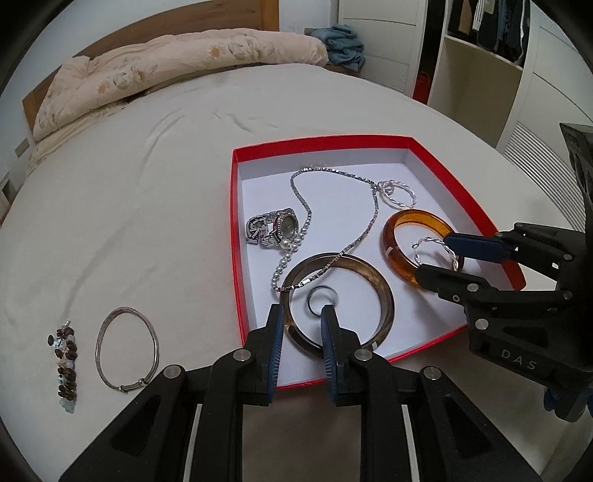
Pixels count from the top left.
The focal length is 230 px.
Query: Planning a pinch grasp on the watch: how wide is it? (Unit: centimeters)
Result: 2.9 cm.
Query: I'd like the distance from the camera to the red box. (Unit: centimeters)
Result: 15.2 cm.
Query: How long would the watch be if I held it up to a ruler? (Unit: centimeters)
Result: 4.1 cm.
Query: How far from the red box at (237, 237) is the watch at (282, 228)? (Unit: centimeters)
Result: 3.5 cm.
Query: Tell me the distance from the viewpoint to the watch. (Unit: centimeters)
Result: 16.9 cm.
